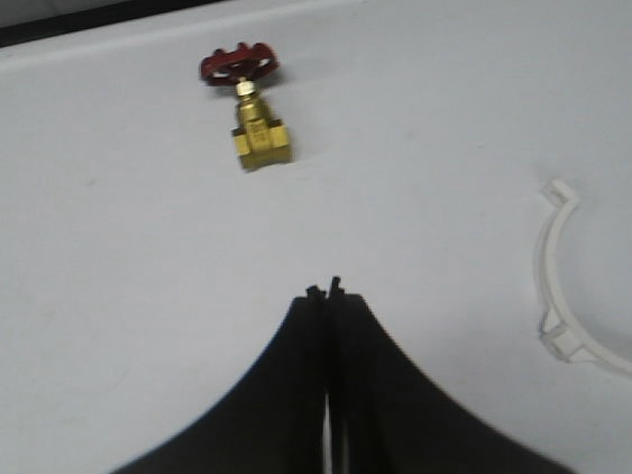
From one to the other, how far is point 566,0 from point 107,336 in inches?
15.30

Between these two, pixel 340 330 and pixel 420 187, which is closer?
pixel 340 330

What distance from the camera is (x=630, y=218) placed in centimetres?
34.9

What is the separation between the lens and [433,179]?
1.182ft

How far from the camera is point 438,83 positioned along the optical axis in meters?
0.378

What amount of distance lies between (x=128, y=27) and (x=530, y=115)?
0.952 ft

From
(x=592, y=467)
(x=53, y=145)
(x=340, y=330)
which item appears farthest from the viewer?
(x=53, y=145)

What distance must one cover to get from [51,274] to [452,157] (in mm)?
267

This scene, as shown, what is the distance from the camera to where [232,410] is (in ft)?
0.253

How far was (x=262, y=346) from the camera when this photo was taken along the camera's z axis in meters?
0.336

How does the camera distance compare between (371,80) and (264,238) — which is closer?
(264,238)

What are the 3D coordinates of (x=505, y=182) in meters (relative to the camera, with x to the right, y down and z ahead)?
(0.124, -0.036, 0.358)

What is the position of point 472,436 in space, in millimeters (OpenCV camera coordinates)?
(19, 24, 69)

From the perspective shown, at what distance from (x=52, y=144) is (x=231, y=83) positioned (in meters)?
0.127

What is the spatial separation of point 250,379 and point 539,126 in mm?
338

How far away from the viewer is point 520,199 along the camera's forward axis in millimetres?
355

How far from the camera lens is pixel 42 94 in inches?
15.01

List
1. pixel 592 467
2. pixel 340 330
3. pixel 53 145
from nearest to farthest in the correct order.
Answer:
pixel 340 330 → pixel 592 467 → pixel 53 145

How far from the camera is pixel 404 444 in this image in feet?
0.220

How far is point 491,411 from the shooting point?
1.058 feet

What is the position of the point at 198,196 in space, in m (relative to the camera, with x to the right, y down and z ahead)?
(-0.077, -0.027, 0.361)

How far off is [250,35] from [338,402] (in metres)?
0.343

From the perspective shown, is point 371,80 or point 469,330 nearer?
point 469,330
